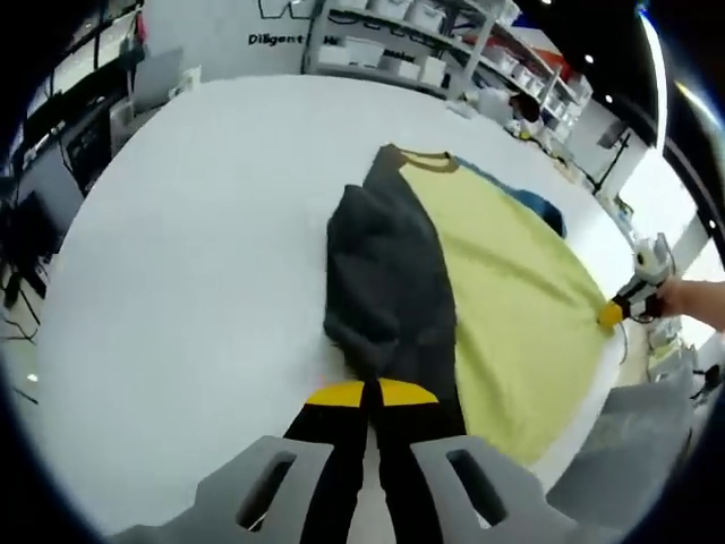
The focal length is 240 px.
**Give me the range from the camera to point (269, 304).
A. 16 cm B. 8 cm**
A.

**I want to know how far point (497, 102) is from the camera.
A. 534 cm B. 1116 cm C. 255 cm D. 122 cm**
D.

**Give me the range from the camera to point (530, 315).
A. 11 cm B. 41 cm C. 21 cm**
C.

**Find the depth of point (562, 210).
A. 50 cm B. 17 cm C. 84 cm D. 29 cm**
A.

